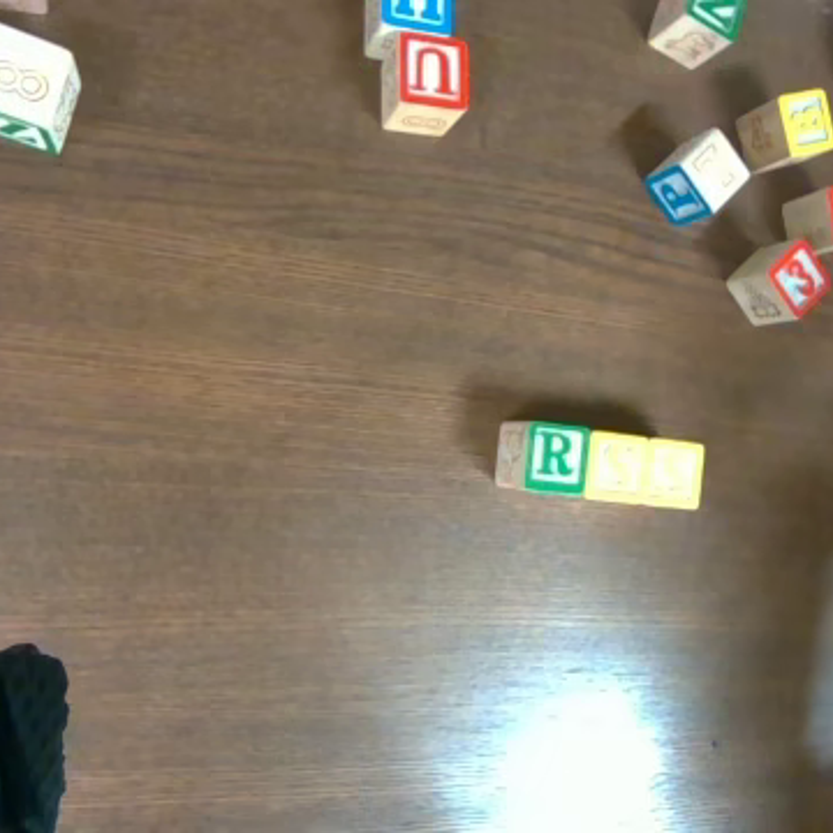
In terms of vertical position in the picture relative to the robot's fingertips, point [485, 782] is further down.
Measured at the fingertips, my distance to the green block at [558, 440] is 24 centimetres.
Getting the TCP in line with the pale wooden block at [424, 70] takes 0 centimetres left and 7 centimetres up.
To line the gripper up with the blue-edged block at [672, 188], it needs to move 12 centimetres right.
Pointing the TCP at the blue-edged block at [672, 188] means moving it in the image up.
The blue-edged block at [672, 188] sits 36 centimetres from the camera.
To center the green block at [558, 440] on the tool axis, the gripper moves 5 centimetres right and 8 centimetres down.
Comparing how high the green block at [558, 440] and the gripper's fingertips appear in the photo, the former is higher.
